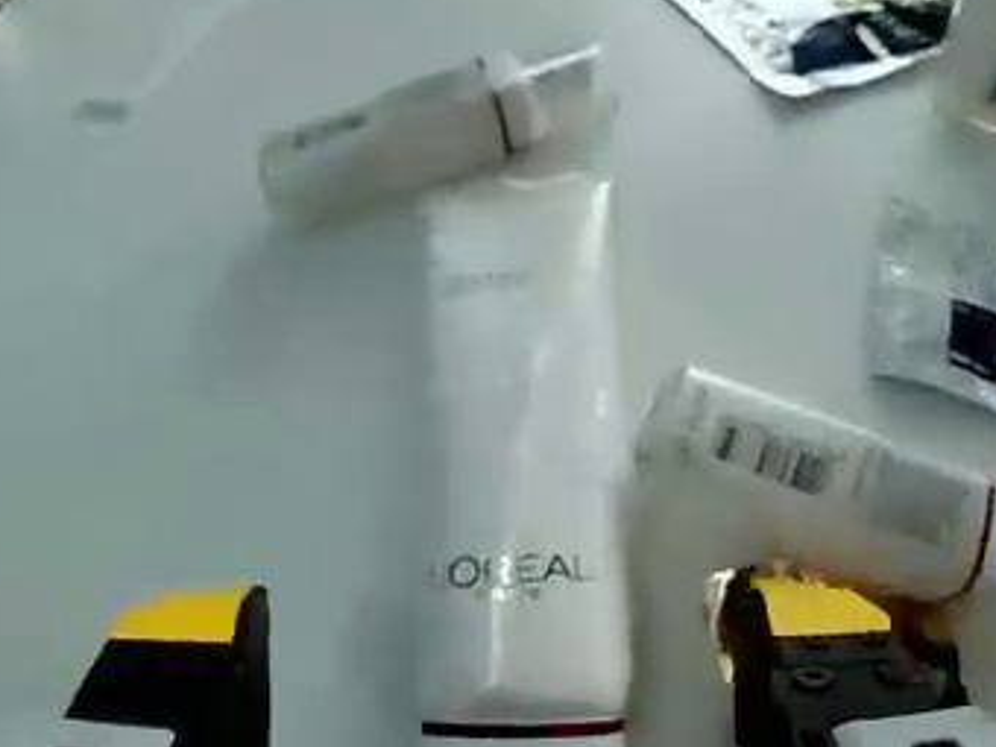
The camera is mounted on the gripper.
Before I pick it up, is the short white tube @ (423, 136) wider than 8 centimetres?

No.

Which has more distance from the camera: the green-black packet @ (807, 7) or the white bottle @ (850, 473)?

green-black packet

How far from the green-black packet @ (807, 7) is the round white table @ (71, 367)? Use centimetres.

34.1

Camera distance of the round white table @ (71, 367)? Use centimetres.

20.1

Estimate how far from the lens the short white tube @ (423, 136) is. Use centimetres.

18.9

